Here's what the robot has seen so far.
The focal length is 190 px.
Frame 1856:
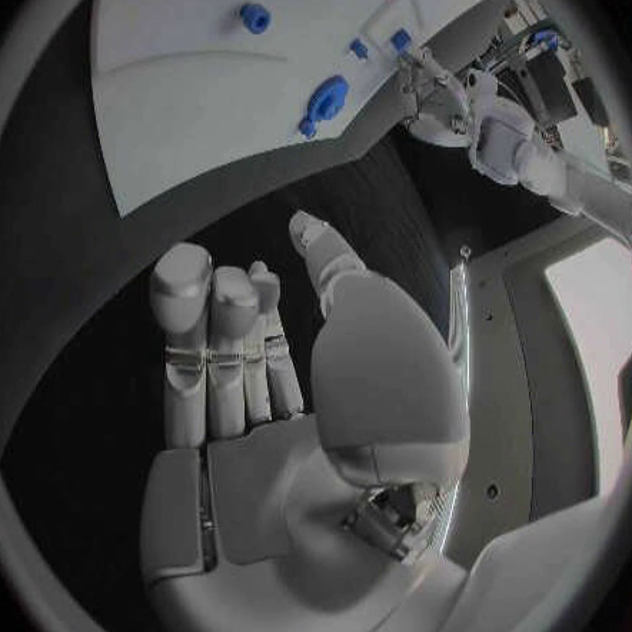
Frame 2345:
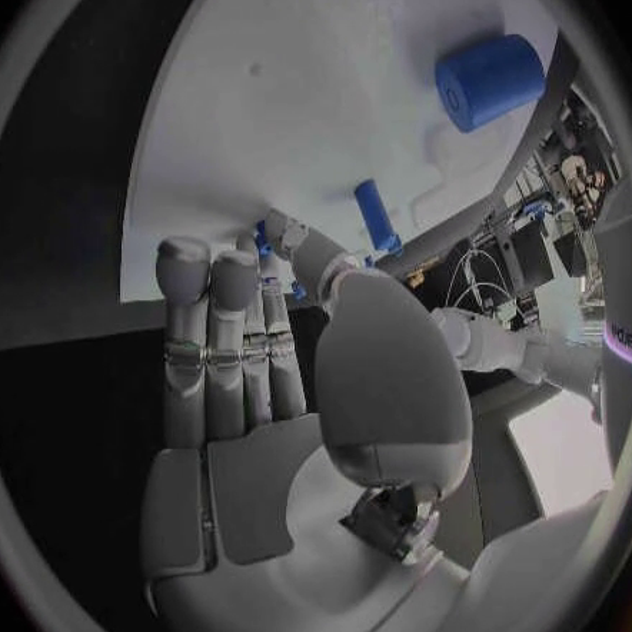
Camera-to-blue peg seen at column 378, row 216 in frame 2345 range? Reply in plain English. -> In camera coordinates, the blue peg seen at column 378, row 216 in frame 2345 has a depth of 11.1 cm.
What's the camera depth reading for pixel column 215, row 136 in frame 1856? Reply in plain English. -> Measured from the camera, pixel column 215, row 136 in frame 1856 is 12.7 cm away.
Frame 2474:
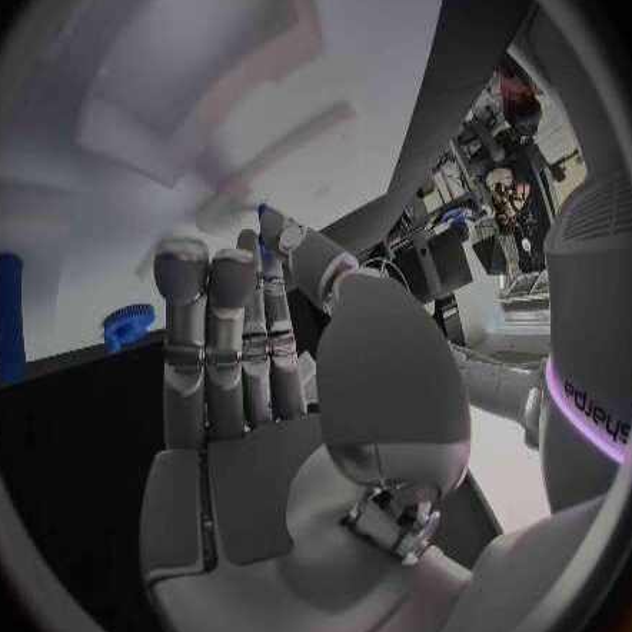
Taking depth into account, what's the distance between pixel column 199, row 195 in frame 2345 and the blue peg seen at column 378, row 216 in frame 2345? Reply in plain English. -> Taking depth into account, pixel column 199, row 195 in frame 2345 and the blue peg seen at column 378, row 216 in frame 2345 are 10.3 cm apart.
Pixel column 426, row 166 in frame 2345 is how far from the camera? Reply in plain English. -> By my estimate, pixel column 426, row 166 in frame 2345 is 13.0 cm from the camera.
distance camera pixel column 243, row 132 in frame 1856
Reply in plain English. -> The distance between the lens and pixel column 243, row 132 in frame 1856 is 14.9 cm.
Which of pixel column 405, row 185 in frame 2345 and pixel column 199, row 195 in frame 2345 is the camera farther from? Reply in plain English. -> Looking at pixel column 405, row 185 in frame 2345 and pixel column 199, row 195 in frame 2345, the one further back is pixel column 405, row 185 in frame 2345.
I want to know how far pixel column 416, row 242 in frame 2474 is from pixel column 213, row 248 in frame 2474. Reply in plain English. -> Measured point to point, pixel column 416, row 242 in frame 2474 and pixel column 213, row 248 in frame 2474 are 117.9 cm apart.
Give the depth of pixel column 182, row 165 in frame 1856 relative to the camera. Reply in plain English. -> Relative to the camera, pixel column 182, row 165 in frame 1856 sits at a depth of 12.4 cm.
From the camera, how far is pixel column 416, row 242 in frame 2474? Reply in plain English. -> From the lens, pixel column 416, row 242 in frame 2474 is about 104.2 cm away.
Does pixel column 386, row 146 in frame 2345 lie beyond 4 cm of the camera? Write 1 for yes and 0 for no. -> 1
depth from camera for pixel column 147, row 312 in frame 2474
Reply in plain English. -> Pixel column 147, row 312 in frame 2474 has a depth from the camera of 15.6 cm.
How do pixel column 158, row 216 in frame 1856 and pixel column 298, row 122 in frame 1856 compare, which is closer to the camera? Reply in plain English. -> Looking at pixel column 158, row 216 in frame 1856 and pixel column 298, row 122 in frame 1856, the camera sits closer to pixel column 158, row 216 in frame 1856.
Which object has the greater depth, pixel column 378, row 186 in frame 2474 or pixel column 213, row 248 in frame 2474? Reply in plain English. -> Out of pixel column 378, row 186 in frame 2474 and pixel column 213, row 248 in frame 2474, the one further from the camera is pixel column 378, row 186 in frame 2474.
